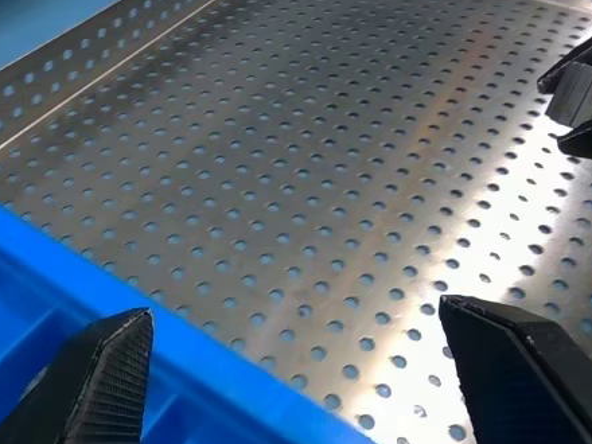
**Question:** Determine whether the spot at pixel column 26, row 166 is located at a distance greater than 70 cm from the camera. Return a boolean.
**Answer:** false

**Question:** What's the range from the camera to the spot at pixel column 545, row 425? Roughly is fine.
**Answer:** 7 cm

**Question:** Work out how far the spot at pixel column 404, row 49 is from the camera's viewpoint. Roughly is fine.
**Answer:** 40 cm

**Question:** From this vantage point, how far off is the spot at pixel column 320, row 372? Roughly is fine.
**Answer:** 22 cm

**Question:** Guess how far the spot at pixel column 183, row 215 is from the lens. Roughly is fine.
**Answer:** 28 cm

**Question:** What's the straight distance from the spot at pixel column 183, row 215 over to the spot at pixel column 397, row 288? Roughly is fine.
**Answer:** 12 cm

